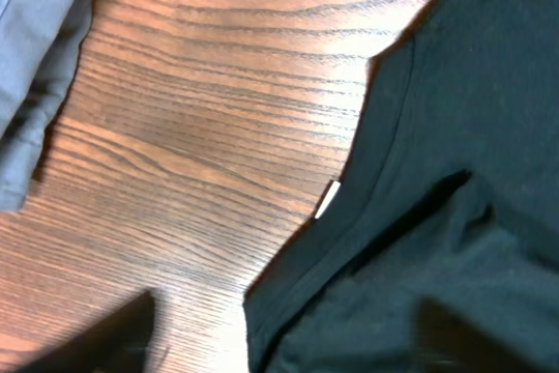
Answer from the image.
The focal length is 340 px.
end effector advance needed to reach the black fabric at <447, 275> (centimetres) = 10.2
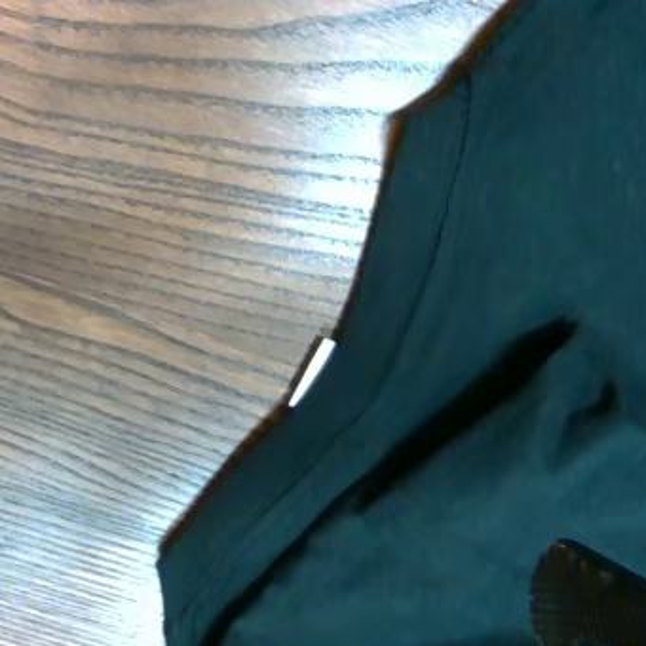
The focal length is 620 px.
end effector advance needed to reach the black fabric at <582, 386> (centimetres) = 11.0
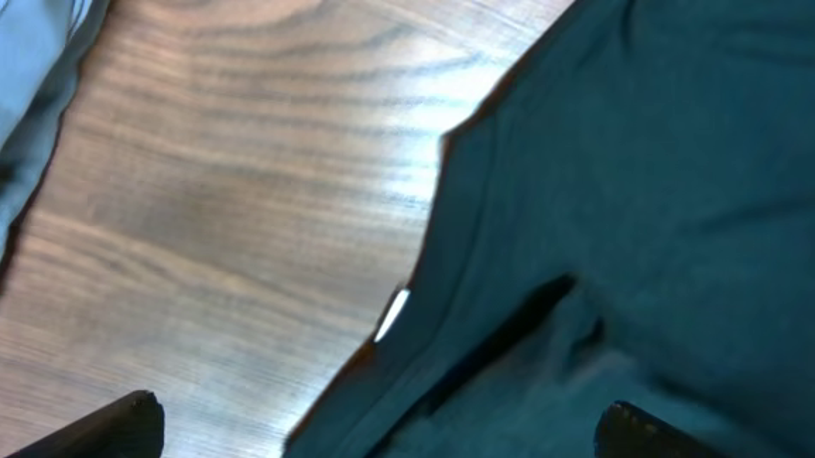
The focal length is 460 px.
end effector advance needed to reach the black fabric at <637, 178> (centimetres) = 13.1
